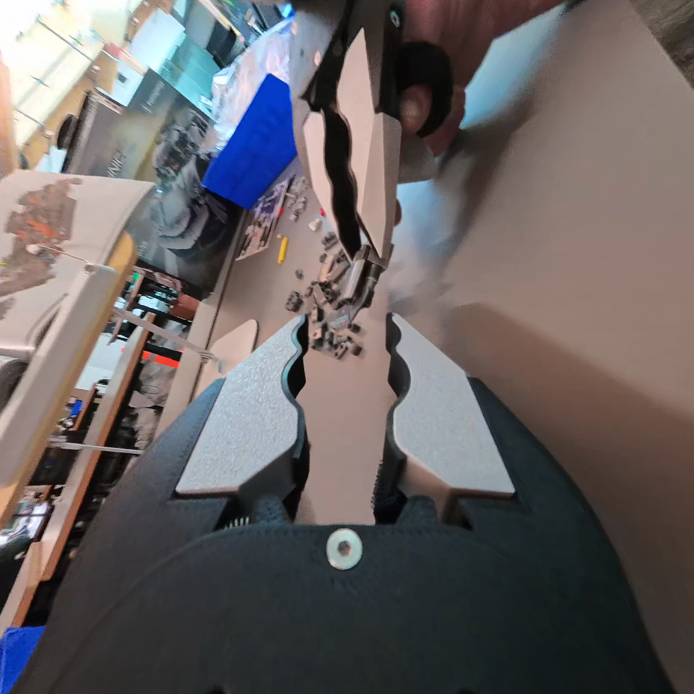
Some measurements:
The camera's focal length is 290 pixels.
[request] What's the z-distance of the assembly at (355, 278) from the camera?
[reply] About 159 millimetres from the camera.
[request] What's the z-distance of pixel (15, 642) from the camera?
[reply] About 349 millimetres from the camera.
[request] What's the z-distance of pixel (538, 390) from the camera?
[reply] About 130 millimetres from the camera.
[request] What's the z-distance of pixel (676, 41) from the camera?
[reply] About 846 millimetres from the camera.
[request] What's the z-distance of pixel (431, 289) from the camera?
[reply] About 195 millimetres from the camera.
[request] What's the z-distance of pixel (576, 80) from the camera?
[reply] About 169 millimetres from the camera.
